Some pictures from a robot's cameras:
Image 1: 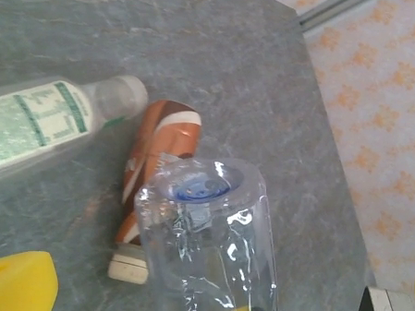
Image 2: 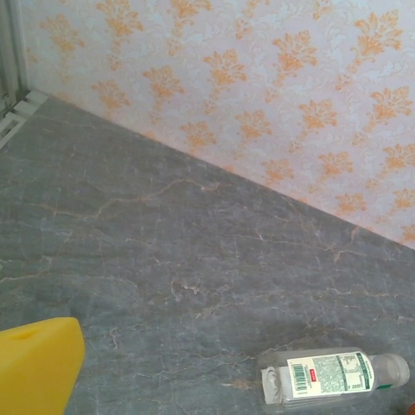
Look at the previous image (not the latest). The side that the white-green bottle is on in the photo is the left.
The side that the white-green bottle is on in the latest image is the right.
